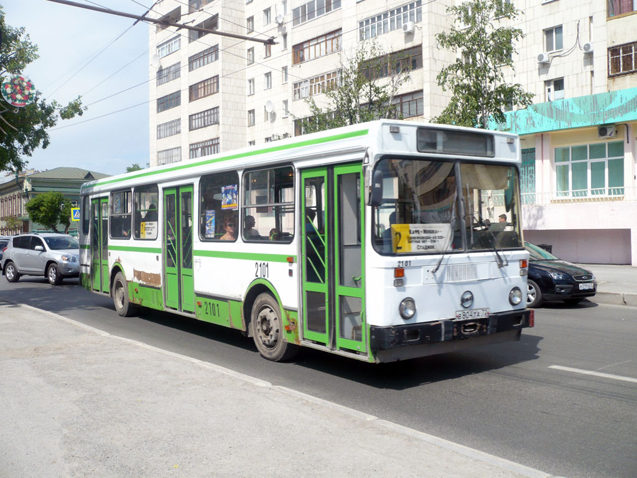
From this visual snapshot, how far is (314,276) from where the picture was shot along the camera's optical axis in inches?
297

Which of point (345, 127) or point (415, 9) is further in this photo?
point (415, 9)

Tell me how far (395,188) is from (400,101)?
27.7 m

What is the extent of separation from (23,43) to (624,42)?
2245 cm

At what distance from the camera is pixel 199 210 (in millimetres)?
9945

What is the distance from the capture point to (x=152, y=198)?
11.4 meters

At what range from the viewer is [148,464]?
4.55 m

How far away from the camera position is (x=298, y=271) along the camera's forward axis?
7.79 m

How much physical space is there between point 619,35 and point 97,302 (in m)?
22.9

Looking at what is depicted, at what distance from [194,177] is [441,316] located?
4823 millimetres

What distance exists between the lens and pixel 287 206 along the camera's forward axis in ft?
26.2

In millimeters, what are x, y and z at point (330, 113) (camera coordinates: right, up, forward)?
(476, 4916, 25531)

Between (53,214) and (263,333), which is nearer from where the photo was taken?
(263,333)

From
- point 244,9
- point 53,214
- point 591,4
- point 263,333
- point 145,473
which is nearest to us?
point 145,473

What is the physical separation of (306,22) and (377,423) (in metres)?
38.5

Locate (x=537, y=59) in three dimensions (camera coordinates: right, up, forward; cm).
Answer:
(991, 813, 2950)

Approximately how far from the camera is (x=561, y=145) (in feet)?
94.8

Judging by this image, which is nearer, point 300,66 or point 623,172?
point 623,172

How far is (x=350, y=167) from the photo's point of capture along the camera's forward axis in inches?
278

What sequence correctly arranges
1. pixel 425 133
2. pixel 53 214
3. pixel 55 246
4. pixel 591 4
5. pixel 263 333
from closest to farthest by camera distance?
pixel 425 133 → pixel 263 333 → pixel 55 246 → pixel 591 4 → pixel 53 214

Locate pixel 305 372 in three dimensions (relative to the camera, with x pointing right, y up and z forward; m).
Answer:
(-0.16, -1.62, 7.92)

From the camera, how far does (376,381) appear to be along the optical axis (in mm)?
7477

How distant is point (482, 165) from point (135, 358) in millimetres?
4766
